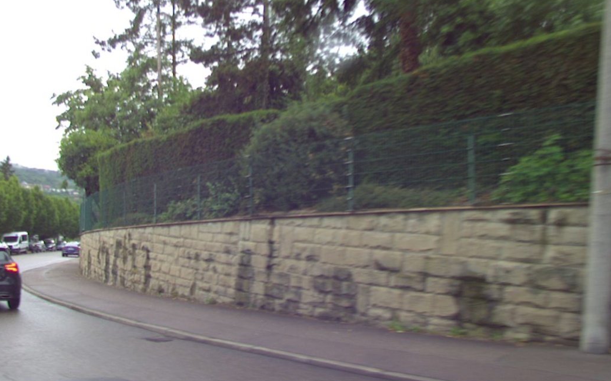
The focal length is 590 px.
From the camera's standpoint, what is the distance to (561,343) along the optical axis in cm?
826

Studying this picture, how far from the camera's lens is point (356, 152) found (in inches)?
432

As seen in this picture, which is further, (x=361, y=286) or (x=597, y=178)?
(x=361, y=286)

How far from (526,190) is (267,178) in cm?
491

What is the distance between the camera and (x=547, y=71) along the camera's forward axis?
9.18m

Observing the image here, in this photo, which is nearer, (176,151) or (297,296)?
(297,296)

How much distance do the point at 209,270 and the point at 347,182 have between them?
3.62 m

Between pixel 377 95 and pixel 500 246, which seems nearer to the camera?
pixel 500 246

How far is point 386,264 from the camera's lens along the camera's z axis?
31.9 ft

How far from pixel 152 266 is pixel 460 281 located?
8205 millimetres

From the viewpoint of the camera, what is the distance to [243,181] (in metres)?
12.9

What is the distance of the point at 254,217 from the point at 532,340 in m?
5.57

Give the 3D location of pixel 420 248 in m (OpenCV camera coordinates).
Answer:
(1.71, 0.86, 9.43)

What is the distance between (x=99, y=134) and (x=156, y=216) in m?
11.9

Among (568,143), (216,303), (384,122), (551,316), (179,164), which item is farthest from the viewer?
(179,164)

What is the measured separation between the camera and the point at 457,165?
31.8 feet

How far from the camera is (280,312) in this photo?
11036 millimetres

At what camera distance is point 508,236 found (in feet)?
28.5

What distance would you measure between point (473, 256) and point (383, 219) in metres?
1.51

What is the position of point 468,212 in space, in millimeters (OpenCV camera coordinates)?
(2285, 315, 9010)

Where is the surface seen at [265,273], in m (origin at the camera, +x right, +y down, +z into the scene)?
(-0.79, 1.57, 11.42)

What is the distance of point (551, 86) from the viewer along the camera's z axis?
29.9 feet

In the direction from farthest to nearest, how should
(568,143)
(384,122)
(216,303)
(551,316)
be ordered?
1. (216,303)
2. (384,122)
3. (568,143)
4. (551,316)
